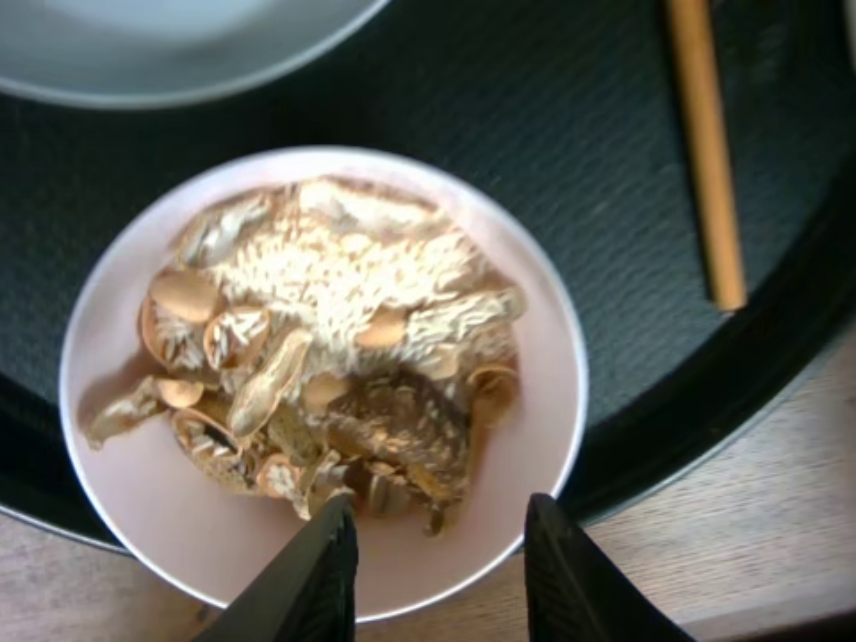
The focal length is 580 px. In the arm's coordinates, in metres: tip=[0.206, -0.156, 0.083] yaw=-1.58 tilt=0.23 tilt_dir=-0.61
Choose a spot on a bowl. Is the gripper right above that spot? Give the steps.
Bowl: at (204, 534)
Where the gripper would land: (412, 394)
Gap right in the picture ≈ -0.056 m
Gap up in the picture ≈ -0.039 m
Picture right, in the arm's axes = (cos(yaw), sin(yaw)) = (cos(-1.58), sin(-1.58)) = (-0.009, -1.000)
Picture up, in the arm's axes = (-sin(yaw), cos(yaw)) = (1.000, -0.009)
Move = gap right · picture right + gap up · picture up = -0.056 · (-0.009, -1.000) + (-0.039) · (1.000, -0.009) = (-0.038, 0.056) m
New position = tip + move = (0.206, -0.156) + (-0.038, 0.056) = (0.168, -0.100) m
Distance to move = √((-0.038)² + 0.056²) = 0.068 m
Lined up (within 0.02 m)? 0.068 ≥ 0.02, so no
